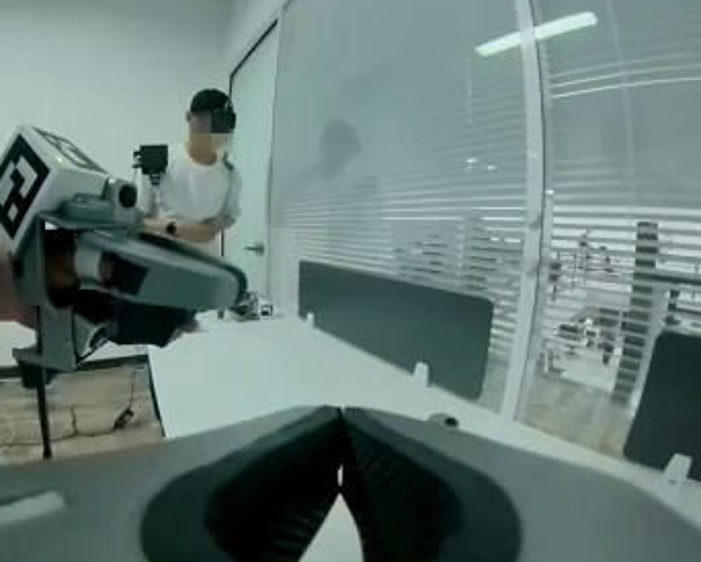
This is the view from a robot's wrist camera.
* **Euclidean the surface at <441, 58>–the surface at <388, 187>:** 376 millimeters
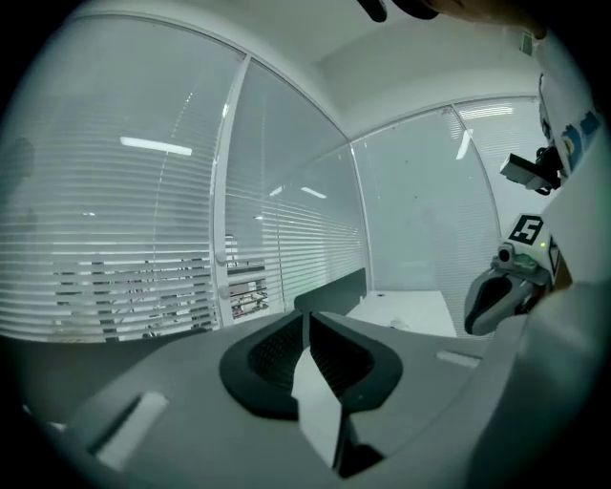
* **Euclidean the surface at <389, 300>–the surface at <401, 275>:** 298 millimeters
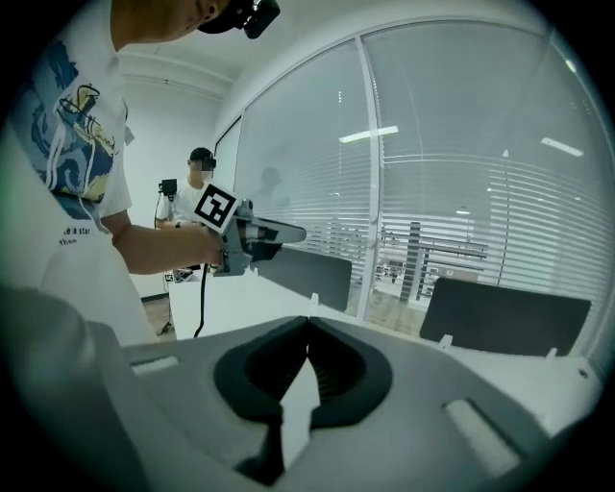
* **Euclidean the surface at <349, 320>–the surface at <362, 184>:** 566 millimeters
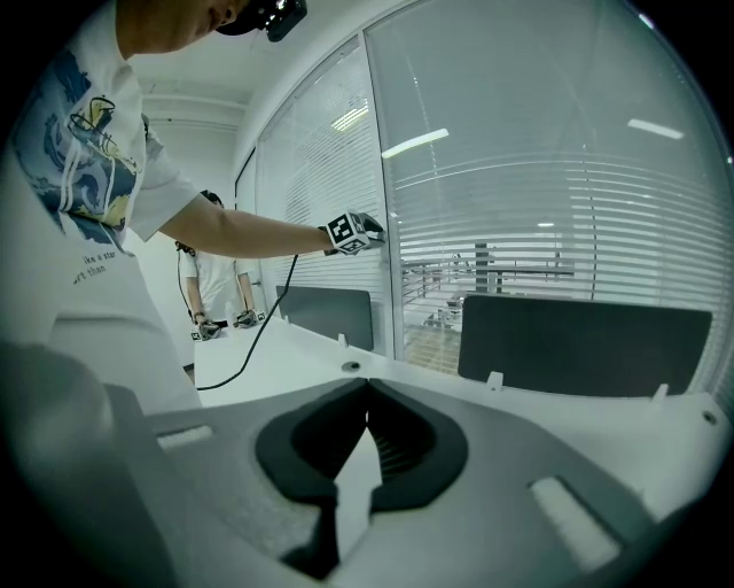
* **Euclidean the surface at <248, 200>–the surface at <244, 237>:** 1644 millimeters
